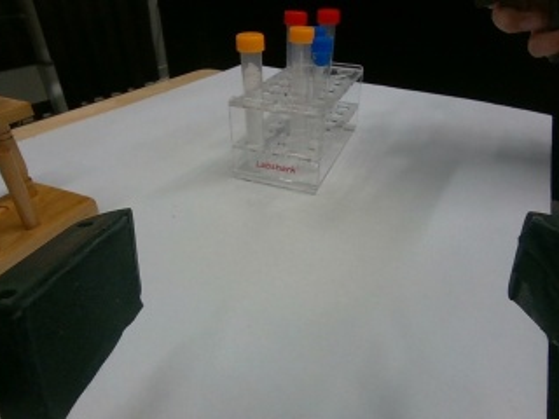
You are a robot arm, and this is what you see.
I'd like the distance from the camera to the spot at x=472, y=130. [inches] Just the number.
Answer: 17.5
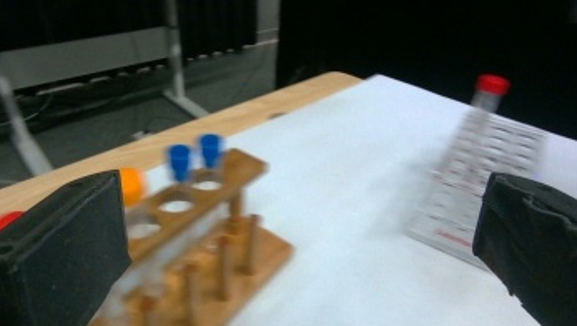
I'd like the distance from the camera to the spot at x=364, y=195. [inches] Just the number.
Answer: 15.5
